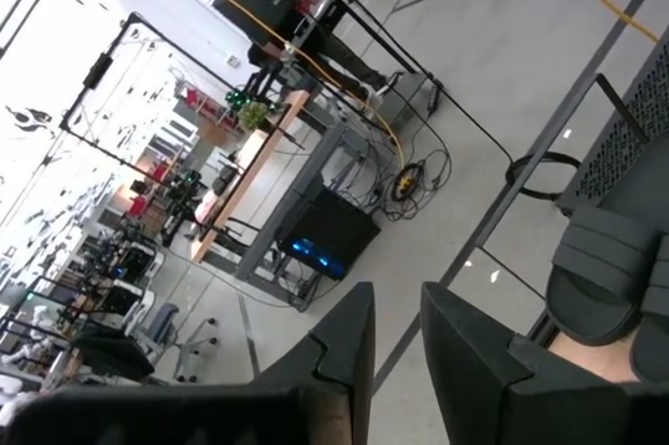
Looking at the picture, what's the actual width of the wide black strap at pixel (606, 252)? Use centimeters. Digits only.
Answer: 8.3
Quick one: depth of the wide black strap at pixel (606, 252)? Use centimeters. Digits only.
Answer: 36.3
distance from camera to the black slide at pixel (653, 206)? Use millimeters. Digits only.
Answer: 376
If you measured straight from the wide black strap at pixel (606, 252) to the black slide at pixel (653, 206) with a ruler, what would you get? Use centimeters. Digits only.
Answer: 7.0
